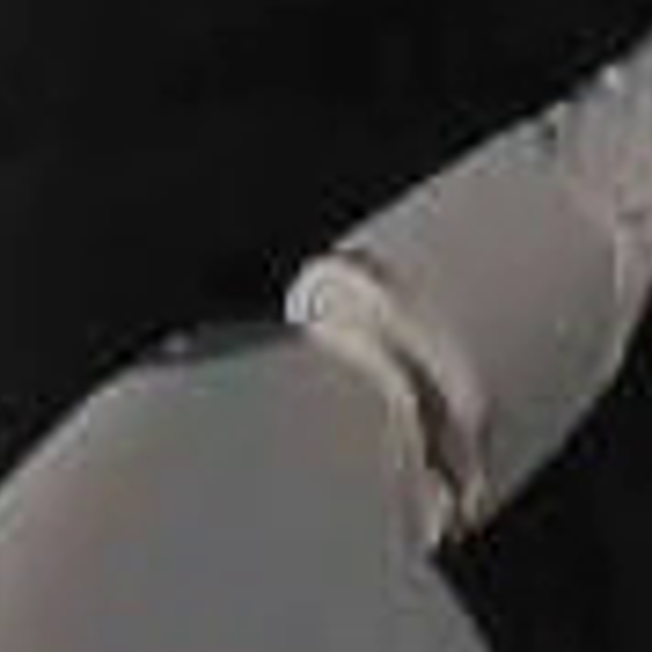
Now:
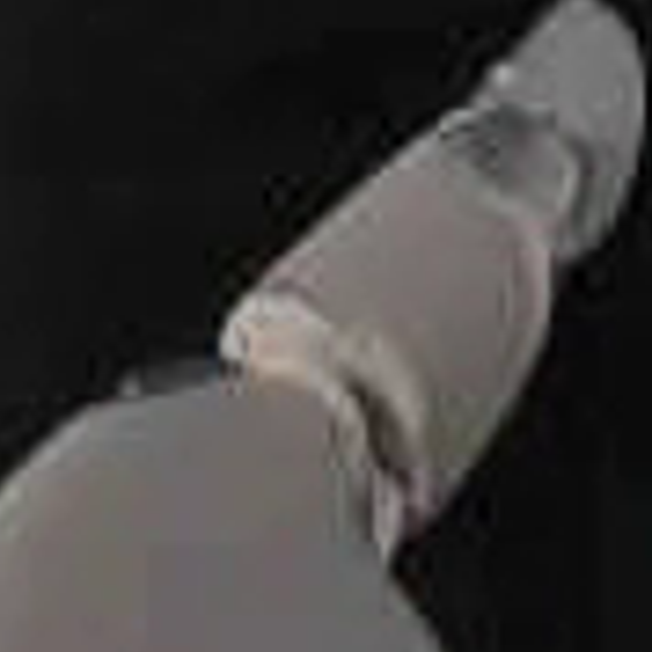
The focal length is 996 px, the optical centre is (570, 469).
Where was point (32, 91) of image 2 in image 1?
[17, 83]
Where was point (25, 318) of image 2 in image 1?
[17, 313]
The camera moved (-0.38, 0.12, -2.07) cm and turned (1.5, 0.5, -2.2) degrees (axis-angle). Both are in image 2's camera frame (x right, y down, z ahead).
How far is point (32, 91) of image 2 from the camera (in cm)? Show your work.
Match in image 1: (17, 83)
Lens distortion: too large to triangulate
Depth by eye ≈ 115.3 cm
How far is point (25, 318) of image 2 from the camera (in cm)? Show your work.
Match in image 1: (17, 313)
Lens distortion: too large to triangulate
Depth by eye ≈ 106.7 cm
